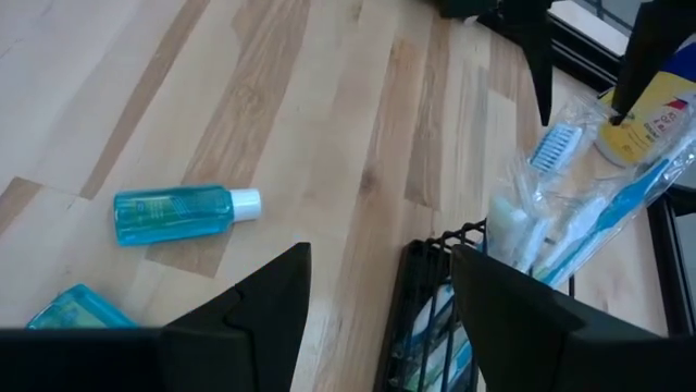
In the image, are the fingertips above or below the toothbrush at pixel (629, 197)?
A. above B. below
B.
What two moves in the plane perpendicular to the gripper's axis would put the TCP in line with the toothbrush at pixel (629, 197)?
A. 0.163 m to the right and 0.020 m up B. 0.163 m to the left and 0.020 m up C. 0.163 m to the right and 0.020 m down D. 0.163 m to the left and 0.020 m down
C.
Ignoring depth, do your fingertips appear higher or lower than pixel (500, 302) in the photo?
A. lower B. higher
B.
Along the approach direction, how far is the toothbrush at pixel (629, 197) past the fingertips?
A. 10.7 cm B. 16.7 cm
A.
